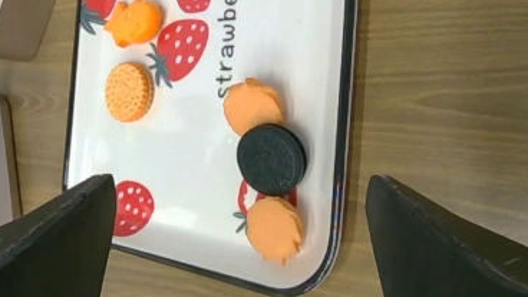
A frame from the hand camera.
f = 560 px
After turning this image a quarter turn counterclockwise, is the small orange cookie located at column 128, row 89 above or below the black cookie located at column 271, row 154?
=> below
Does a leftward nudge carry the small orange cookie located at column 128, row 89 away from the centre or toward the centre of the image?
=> away from the centre
